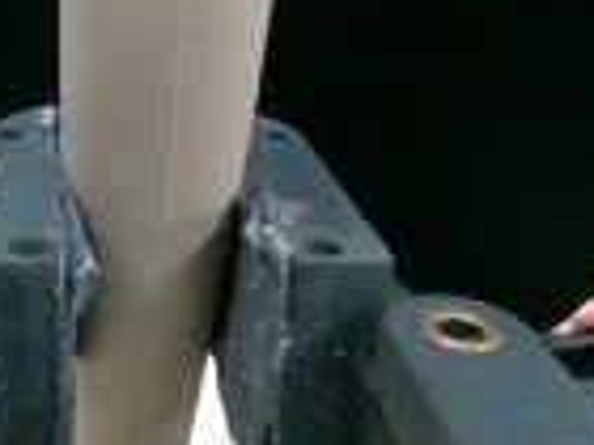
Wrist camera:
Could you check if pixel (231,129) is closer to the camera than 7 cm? No.
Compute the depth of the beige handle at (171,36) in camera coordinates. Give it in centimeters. 7.7
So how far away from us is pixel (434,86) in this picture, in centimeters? 104.1
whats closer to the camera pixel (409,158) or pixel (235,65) pixel (235,65)
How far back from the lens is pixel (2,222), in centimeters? 8.2
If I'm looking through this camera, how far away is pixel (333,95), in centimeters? 109.2
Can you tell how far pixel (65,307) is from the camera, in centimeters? 7.9
